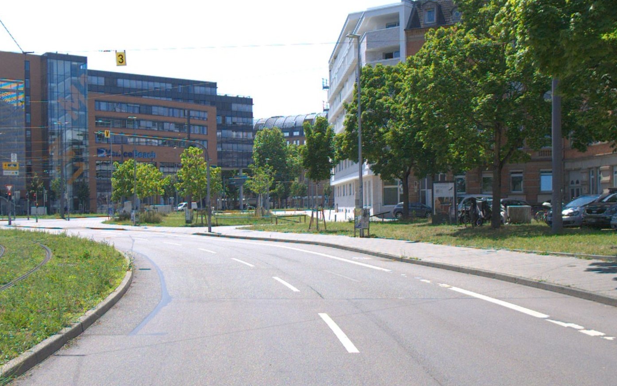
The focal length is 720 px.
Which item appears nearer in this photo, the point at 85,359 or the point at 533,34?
the point at 85,359

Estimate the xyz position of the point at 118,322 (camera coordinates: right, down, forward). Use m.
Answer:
(-2.53, 1.64, 9.41)

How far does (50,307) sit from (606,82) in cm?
1396

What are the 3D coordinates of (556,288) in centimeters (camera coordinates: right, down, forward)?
(484, 178, 1430)

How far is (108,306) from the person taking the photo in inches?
418

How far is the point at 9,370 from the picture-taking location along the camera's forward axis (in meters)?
5.75

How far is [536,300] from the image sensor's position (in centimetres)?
1277

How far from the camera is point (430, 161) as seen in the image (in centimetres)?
4357

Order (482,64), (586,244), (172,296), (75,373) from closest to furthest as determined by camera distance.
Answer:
1. (75,373)
2. (172,296)
3. (586,244)
4. (482,64)

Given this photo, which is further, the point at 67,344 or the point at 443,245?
the point at 443,245

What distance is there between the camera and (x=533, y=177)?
62222 millimetres

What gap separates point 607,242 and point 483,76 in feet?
36.9

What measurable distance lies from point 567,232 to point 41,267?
1812cm

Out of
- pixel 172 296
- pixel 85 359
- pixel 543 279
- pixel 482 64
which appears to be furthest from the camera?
pixel 482 64

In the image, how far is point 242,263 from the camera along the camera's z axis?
2027 cm

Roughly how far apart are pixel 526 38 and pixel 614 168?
43077 mm

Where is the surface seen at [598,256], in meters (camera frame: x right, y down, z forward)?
(7.14, 1.51, 18.15)

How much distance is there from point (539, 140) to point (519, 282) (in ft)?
45.7

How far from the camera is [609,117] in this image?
18.3 m

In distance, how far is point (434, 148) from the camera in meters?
35.9

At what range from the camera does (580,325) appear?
10.1 m

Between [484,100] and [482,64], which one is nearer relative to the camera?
[484,100]

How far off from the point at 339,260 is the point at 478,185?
43.7m
